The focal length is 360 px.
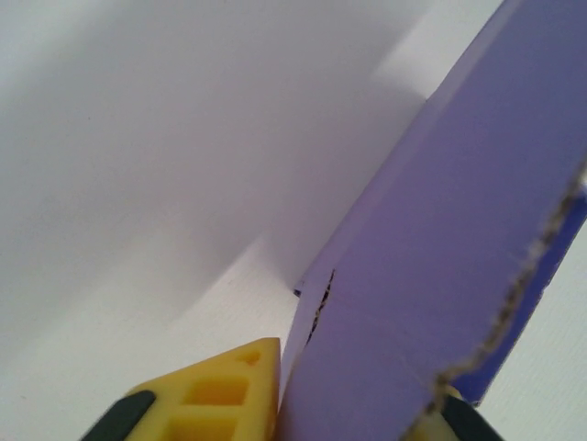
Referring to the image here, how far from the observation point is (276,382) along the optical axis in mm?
72

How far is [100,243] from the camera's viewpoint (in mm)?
192

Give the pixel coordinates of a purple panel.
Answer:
[441,231]

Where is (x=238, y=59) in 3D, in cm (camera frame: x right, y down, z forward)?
(-3.1, -9.5, 21.2)

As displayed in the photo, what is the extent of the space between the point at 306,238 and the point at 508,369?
160 mm

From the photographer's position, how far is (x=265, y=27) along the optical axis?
8.52 inches

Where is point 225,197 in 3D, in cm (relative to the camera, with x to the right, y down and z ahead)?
(-3.7, -1.3, 20.6)

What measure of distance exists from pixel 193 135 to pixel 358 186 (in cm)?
10.2

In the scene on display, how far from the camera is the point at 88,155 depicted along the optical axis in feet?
0.63

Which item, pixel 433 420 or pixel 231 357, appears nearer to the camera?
pixel 433 420

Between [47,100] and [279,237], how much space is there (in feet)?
0.48

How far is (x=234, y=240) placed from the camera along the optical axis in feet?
0.67

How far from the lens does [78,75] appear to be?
19.5 centimetres

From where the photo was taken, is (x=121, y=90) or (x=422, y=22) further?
(x=422, y=22)

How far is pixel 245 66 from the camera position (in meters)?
0.21

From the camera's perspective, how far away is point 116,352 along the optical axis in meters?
0.19

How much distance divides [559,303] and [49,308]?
0.31 meters

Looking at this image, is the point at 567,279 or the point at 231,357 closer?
the point at 231,357
